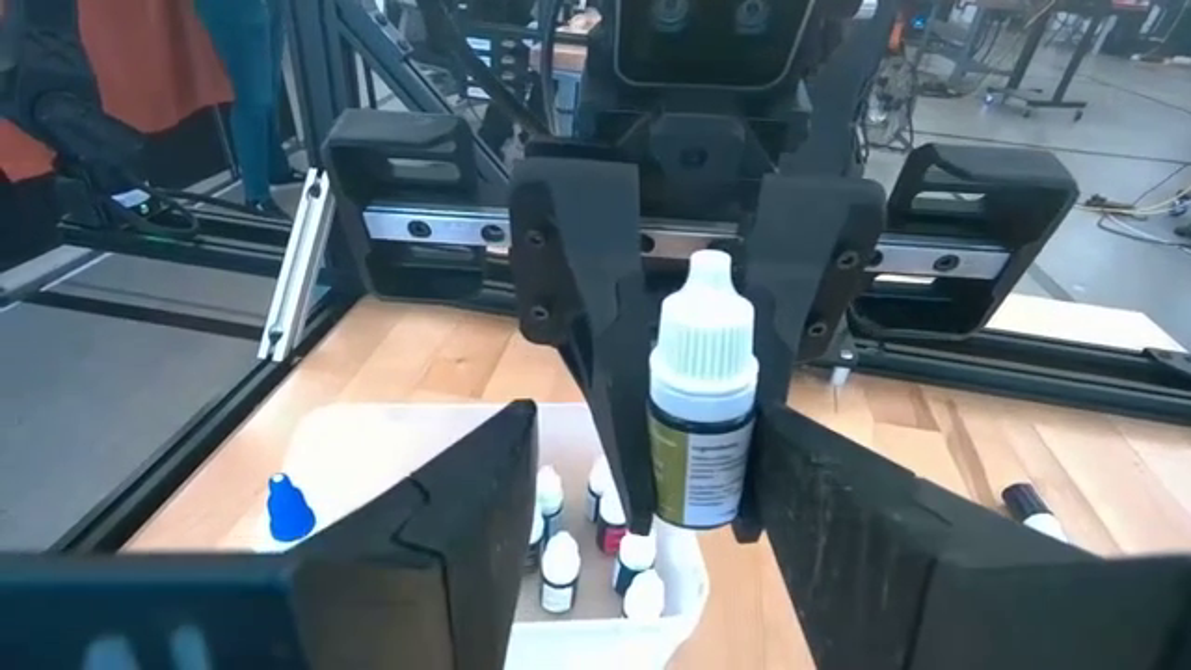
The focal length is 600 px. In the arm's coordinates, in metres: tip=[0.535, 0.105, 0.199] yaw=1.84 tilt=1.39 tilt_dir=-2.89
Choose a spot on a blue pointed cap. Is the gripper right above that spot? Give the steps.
Blue pointed cap: pixel (285, 507)
Spot straight below the gripper: (651, 434)
Gap right in the picture ≈ -0.110 m
Gap up in the picture ≈ 0.063 m (measured in the arm's xy plane; from this camera angle, the point appears below the landing spot)
Picture right, in the arm's axes = (cos(yaw), sin(yaw)) = (cos(1.84), sin(1.84)) = (-0.266, 0.964)
Picture up, in the arm's axes = (-sin(yaw), cos(yaw)) = (-0.964, -0.266)
Move = gap right × picture right + gap up × picture up = -0.110 × (-0.266, 0.964) + 0.063 × (-0.964, -0.266) = (-0.031, -0.123) m
Goal = tip + move = (0.535, 0.105) + (-0.031, -0.123) = (0.504, -0.018) m
Distance to move = √((-0.031)² + (-0.123)²) = 0.127 m
Lined up (within 0.02 m)? 0.127 ≥ 0.02, so no
